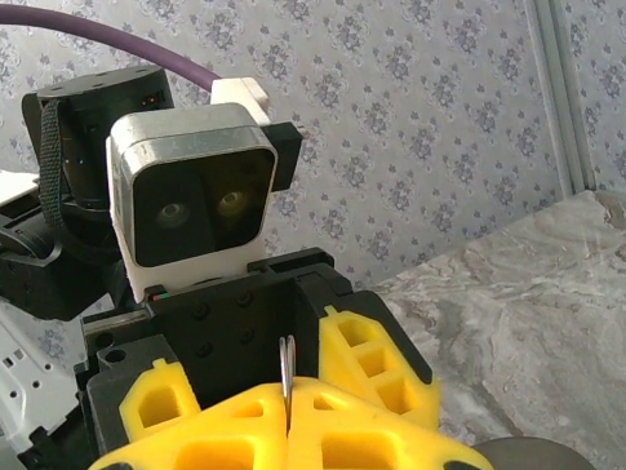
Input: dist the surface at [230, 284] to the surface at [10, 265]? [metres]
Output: about 0.158 m
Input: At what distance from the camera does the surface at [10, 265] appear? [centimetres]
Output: about 26.1 cm
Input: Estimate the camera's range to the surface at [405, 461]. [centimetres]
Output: about 6.8 cm
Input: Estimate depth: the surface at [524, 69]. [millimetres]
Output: about 804 mm
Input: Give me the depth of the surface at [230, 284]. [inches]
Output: about 6.9 in
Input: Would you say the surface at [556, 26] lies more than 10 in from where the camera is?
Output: yes
